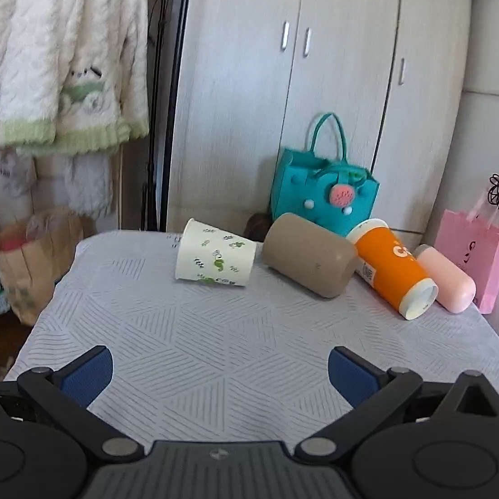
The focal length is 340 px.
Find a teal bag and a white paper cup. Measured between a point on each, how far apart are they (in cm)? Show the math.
Teal bag: pixel (334, 194), depth: about 84.6 cm
White paper cup: pixel (211, 255), depth: about 35.0 cm
Offset in the image plane: about 37.1 cm
Depth offset = 84.6 - 35.0 = 49.6 cm
Straight-line distance = sqrt(offset in the image plane^2 + depth offset^2) = sqrt(37.1^2 + 49.6^2) = 61.9 cm
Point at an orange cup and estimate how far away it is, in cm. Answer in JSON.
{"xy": [387, 265], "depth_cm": 38.3}
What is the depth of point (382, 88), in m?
0.901
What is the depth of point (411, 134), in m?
0.987
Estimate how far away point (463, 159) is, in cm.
96.6
